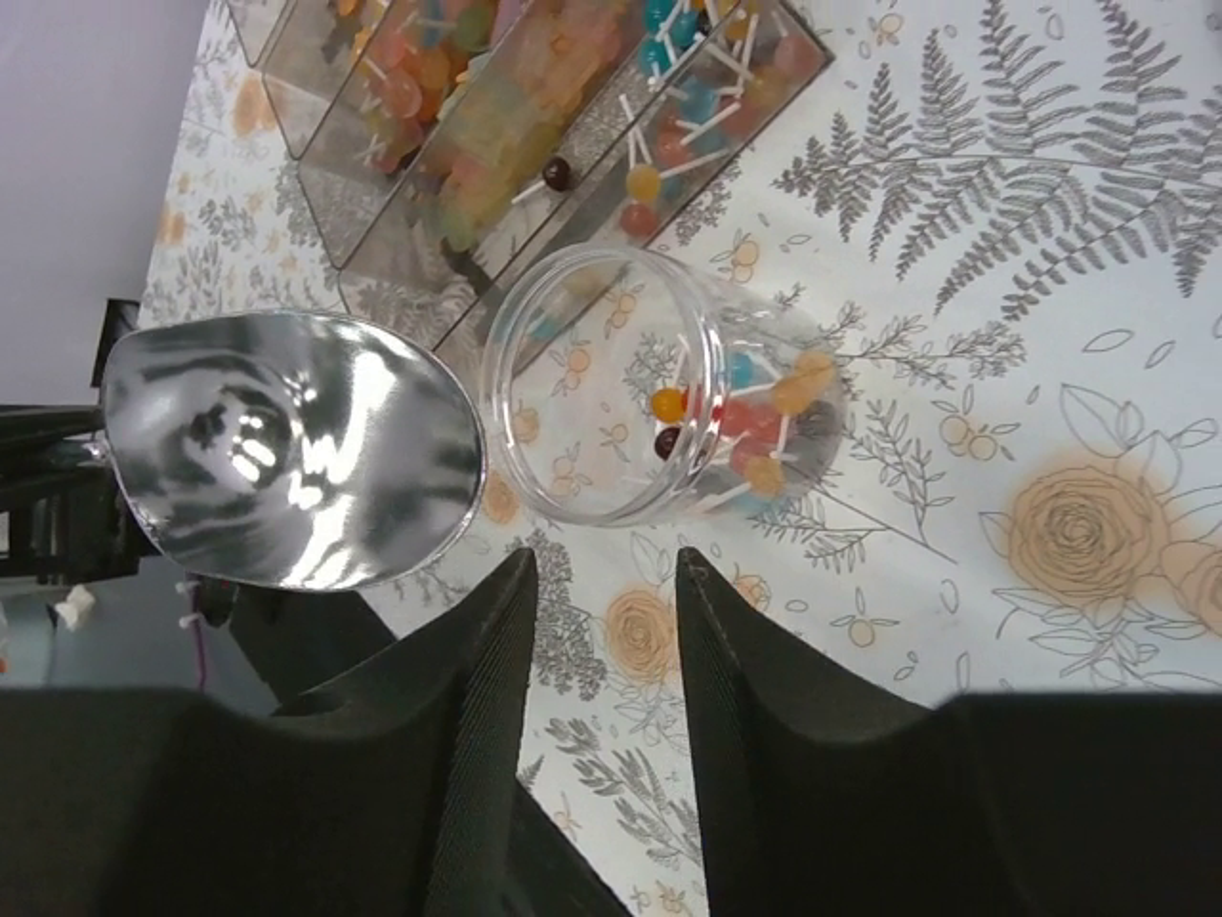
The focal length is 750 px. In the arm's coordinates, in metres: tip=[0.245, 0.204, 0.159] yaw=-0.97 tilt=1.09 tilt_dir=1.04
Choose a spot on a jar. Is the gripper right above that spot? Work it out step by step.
Jar: at (652, 392)
Spot straight below the gripper: (872, 540)
Error right in the picture ≈ -0.093 m
Error up in the picture ≈ 0.060 m
Picture right, in the arm's axes = (cos(yaw), sin(yaw)) = (cos(-0.97), sin(-0.97)) = (0.565, -0.825)
Picture up, in the arm's axes = (-sin(yaw), cos(yaw)) = (0.825, 0.565)
Move = error right · picture right + error up · picture up = -0.093 · (0.565, -0.825) + 0.060 · (0.825, 0.565) = (-0.003, 0.111) m
Goal = tip + move = (0.245, 0.204) + (-0.003, 0.111) = (0.242, 0.315) m
Distance to move = √((-0.003)² + 0.111²) = 0.111 m
Lined up (within 0.02 m)? 0.111 ≥ 0.02, so no
